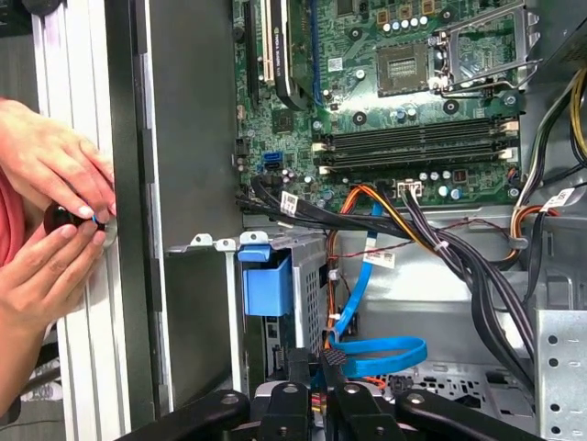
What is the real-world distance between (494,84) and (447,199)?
9.4 centimetres

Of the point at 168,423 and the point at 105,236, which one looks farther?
the point at 105,236

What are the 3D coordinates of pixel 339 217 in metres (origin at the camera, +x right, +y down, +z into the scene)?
(0.035, -0.005, 0.266)

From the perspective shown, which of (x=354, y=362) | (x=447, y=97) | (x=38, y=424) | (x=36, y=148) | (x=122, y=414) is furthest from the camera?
(x=38, y=424)

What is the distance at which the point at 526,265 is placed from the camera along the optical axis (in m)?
0.269

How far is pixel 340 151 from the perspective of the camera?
32.4cm

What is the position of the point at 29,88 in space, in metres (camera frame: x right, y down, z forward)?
(-1.144, -0.594, 1.575)

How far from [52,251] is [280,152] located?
267 millimetres

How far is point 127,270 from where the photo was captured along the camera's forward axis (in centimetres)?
21.5

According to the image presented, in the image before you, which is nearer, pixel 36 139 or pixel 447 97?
pixel 447 97

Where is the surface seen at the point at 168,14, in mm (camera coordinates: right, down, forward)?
(-81, -138, 237)

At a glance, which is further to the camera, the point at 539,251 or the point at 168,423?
the point at 539,251

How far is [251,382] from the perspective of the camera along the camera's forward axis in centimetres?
21.6

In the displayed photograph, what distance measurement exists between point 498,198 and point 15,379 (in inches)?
24.54

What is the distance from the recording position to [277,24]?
0.273 m

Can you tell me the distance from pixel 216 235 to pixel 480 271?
0.664 feet

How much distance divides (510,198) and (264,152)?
0.217 meters

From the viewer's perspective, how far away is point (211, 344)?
0.298 meters

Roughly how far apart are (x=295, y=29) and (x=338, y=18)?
0.228 feet

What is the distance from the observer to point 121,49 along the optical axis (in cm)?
21.0

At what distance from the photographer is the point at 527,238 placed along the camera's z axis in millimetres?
263

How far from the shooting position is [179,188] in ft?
0.804

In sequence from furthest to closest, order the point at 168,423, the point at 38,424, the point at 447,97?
the point at 38,424 > the point at 447,97 > the point at 168,423
